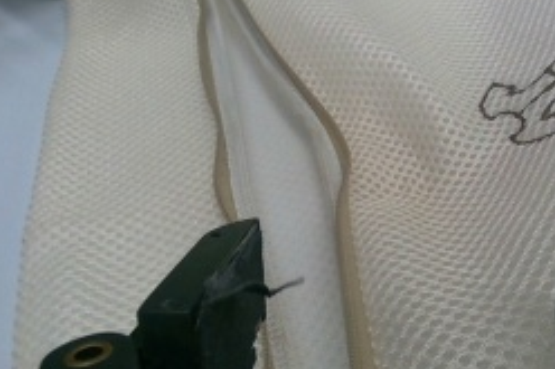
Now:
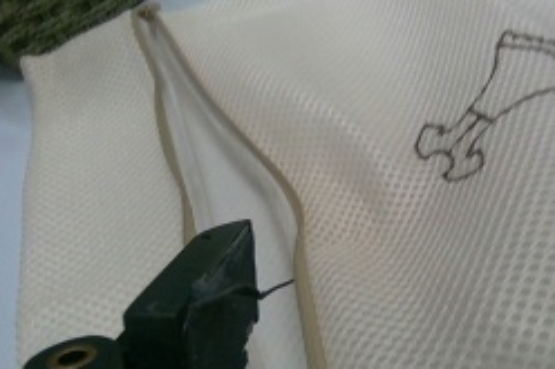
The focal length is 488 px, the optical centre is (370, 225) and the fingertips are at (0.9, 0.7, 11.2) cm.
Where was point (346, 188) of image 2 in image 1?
[399, 140]
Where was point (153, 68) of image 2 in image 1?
out of view
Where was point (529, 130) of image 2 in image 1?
out of view
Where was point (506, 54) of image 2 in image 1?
out of view
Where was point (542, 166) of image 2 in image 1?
out of view
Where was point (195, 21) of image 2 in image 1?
out of view
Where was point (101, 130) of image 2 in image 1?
[137, 53]
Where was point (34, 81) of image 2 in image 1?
out of view
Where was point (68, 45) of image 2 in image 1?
out of view
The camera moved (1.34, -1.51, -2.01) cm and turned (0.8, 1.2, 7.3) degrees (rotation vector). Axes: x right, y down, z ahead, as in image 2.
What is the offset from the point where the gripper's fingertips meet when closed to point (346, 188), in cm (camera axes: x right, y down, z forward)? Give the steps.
Match in image 1: (399, 140)
Lens distortion: small
Without the rotation = (399, 140) rotated by (-0.8, -1.2, -7.3) degrees = (378, 145)
Parallax in y = 145 - 188 = -43 px
Pixels from centre = 145 - 225 = -80 px
Depth = (focal length × move down - pixels from centre × move ahead) / parallax = (488 × (-1.51) - (-80) × (-2.01)) / (-43) = (-736.88 - 160.8) / (-43) = -897.68 / (-43) = 20.9 cm
Right of the camera = (x - centre x) × depth / focal length = (346 - 370) × 20.9 / 488 = -1.0 cm
Down from the camera = (y - centre y) × depth / focal length = (188 - 225) × 20.9 / 488 = -1.6 cm
Offset = (right, down, depth) - fingertips = (-1.0, -1.6, 20.9) - (0.9, 0.7, 11.2) = (-1.9, -2.3, 9.7) cm
Between the fingers? no
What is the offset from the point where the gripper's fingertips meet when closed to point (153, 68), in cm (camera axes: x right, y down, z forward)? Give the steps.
Match in image 1: out of view, so can't triangulate
Estimated depth ≈ 25.7 cm
Right of the camera = (x - centre x) × depth / focal length = (153 - 370) × 25.7 / 488 = -11.4 cm
Down from the camera = (y - centre y) × depth / focal length = (68 - 225) × 25.7 / 488 = -8.3 cm
Offset = (right, down, depth) - fingertips = (-11.4, -8.3, 25.7) - (0.9, 0.7, 11.2) = (-12.3, -9.0, 14.5) cm
Between the fingers? no
